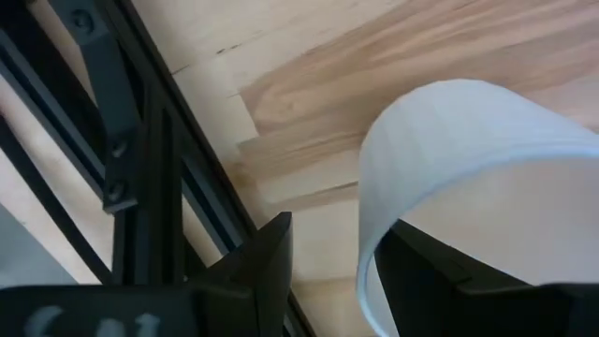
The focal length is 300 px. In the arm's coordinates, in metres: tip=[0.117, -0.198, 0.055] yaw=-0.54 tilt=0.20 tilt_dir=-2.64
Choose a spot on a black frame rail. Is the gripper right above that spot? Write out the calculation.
Black frame rail: pixel (138, 121)
Spot straight below the gripper: (334, 139)
Offset right in the picture ≈ -0.092 m
Offset up in the picture ≈ 0.021 m
Picture right, in the arm's axes = (cos(yaw), sin(yaw)) = (cos(-0.54), sin(-0.54)) = (0.858, -0.514)
Picture up, in the arm's axes = (-sin(yaw), cos(yaw)) = (0.514, 0.858)
Move = offset right · picture right + offset up · picture up = -0.092 · (0.858, -0.514) + 0.021 · (0.514, 0.858) = (-0.068, 0.065) m
Target = tip + move = (0.117, -0.198) + (-0.068, 0.065) = (0.049, -0.133) m
Length of the move = √((-0.068)² + 0.065²) = 0.094 m
Lined up (within 0.02 m)? 0.094 ≥ 0.02, so no
